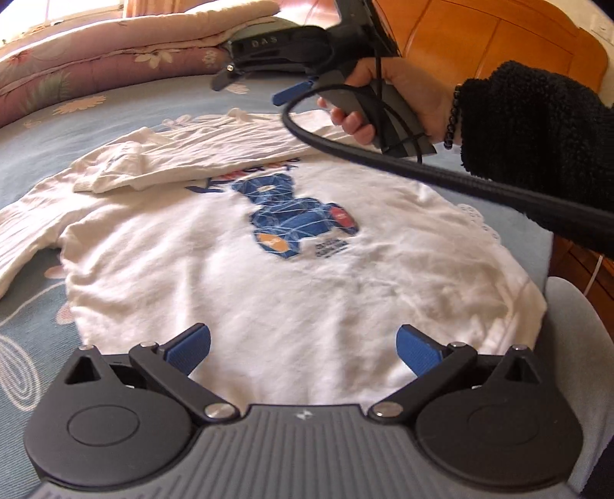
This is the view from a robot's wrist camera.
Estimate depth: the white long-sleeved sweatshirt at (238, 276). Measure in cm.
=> 19.6
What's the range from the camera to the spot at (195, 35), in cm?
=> 66.3
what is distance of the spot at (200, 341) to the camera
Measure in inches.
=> 5.0
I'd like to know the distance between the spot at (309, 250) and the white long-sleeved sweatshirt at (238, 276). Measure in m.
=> 0.063
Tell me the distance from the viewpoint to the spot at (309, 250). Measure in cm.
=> 22.9
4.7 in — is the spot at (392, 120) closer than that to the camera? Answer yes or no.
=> No
